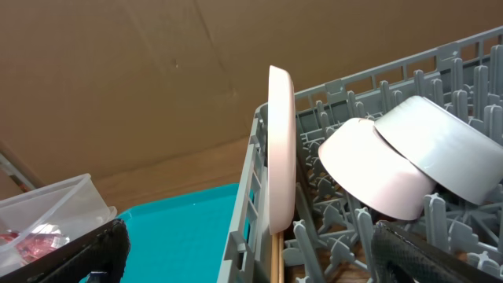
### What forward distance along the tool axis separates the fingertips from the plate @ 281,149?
about 11.1 centimeters

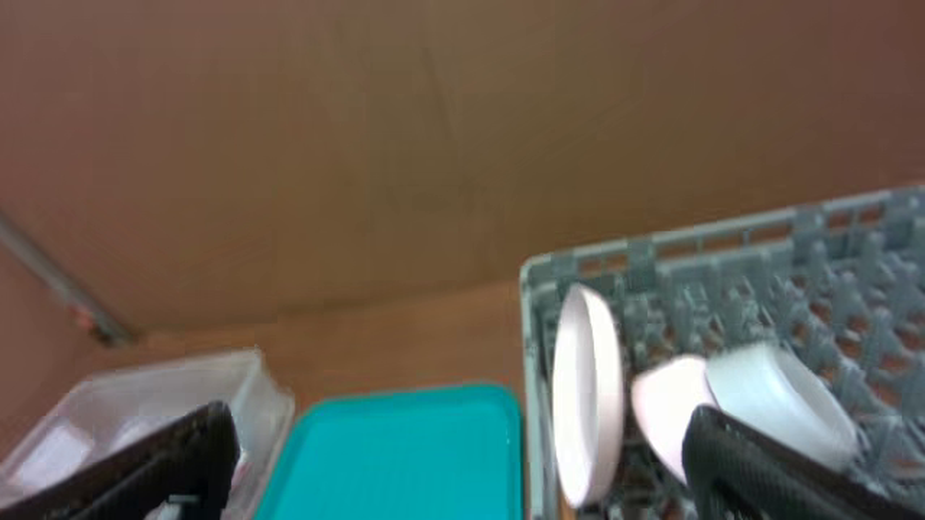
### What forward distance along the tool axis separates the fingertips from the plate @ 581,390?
about 27.8 centimeters

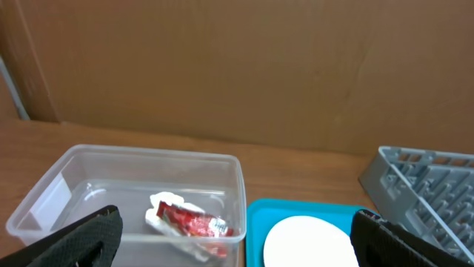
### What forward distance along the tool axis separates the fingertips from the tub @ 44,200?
about 21.2 centimeters

